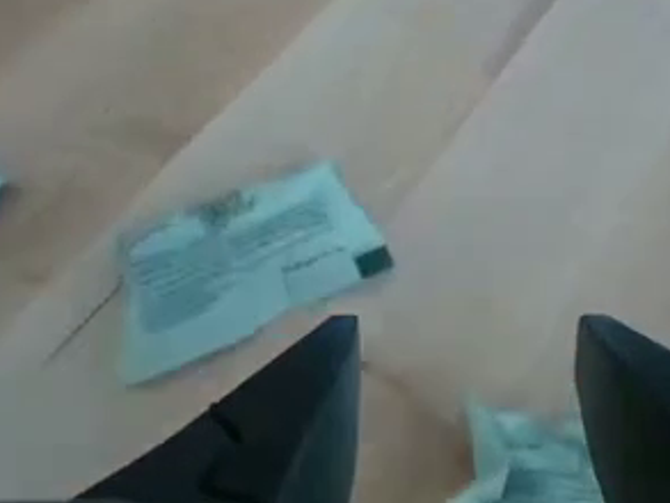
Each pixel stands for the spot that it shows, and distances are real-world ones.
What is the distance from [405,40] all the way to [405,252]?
5.9 centimetres

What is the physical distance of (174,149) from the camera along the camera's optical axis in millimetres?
165

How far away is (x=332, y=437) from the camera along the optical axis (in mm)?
85

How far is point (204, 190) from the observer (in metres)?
0.16

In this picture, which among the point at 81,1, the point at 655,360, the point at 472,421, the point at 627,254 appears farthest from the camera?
the point at 81,1

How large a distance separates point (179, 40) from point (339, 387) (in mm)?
119

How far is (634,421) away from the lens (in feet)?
0.27

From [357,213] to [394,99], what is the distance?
3.6cm

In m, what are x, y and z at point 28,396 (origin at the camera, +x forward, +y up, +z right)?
(0.140, -0.026, -0.054)

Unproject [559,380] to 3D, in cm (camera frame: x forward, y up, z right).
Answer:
(14.8, -2.6, 4.6)

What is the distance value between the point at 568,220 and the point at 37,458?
116mm

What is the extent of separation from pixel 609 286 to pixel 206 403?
0.286 ft

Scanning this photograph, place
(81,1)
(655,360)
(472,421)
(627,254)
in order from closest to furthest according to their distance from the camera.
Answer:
(655,360)
(472,421)
(627,254)
(81,1)

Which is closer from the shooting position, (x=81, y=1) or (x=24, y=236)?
(x=24, y=236)

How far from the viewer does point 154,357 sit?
142 millimetres

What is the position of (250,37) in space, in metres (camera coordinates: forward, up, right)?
(0.181, 0.052, -0.020)

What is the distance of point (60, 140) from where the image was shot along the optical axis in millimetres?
164

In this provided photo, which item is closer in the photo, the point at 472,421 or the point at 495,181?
the point at 472,421

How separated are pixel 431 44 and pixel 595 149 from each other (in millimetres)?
49

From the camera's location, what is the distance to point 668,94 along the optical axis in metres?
0.18

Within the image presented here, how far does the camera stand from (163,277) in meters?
0.14

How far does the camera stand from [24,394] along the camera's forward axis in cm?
14.0
